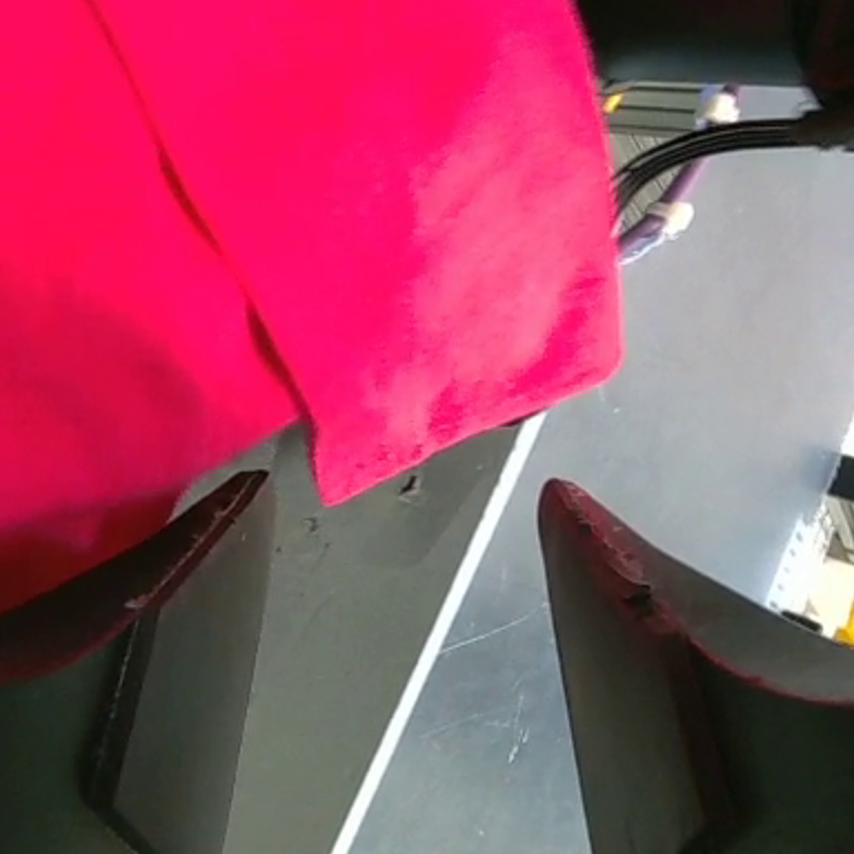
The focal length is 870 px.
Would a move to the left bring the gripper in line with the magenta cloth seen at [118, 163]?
Yes
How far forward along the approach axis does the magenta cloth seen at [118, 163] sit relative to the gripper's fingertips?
0.4 inches
